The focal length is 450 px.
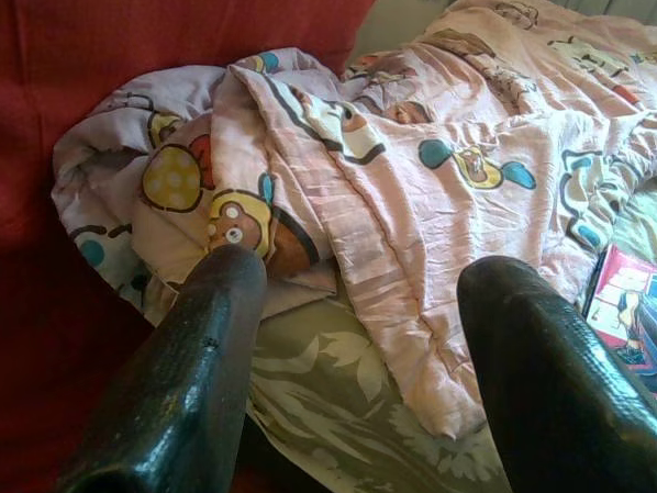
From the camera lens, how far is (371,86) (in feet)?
2.406

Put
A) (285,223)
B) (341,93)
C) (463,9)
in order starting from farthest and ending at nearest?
(463,9)
(341,93)
(285,223)

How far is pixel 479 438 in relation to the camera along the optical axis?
14.46 inches

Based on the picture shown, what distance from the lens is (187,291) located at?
0.079m

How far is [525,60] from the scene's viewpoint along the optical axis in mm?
911

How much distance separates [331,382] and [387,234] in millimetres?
150

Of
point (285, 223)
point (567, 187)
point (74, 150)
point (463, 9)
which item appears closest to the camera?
point (285, 223)

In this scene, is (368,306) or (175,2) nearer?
(368,306)

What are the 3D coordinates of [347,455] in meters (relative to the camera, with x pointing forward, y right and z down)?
(0.464, 0.020, 0.221)

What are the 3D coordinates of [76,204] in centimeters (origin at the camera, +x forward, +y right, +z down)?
(43.7, -25.2, -4.2)

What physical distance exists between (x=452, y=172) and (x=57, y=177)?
16.52 inches

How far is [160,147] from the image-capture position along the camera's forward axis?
43.3cm

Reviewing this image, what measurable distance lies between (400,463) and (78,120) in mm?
478

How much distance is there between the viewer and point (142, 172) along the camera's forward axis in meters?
0.433

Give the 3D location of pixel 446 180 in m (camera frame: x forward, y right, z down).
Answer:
(0.497, 0.132, -0.074)

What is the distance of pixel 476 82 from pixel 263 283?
79.8cm

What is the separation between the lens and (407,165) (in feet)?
1.637

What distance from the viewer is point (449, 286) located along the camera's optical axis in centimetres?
41.0

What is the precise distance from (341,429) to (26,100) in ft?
1.394

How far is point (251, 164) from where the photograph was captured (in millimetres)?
397

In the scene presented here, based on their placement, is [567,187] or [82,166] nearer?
[82,166]
